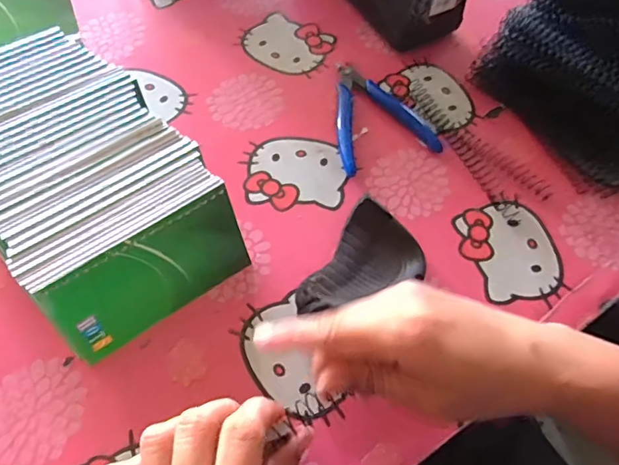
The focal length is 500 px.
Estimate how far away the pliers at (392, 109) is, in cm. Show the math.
Opposite edges: (350, 66), (350, 177)
True size parallel to the image plane ≈ 9.7 cm
Size in pixels = 177 - 66 = 111 px
Depth = focal length * true size / size in pixels = 500 * 9.7 / 111 = 43.7 cm
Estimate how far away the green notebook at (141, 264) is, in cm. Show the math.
Opposite edges: (58, 330), (238, 224)
True size parallel to the image plane ≈ 13.8 cm
Size in pixels = sqrt((238 - 58)^2 + (330 - 224)^2) = 209 px
Depth = focal length * true size / size in pixels = 500 * 13.8 / 209 = 33.0 cm
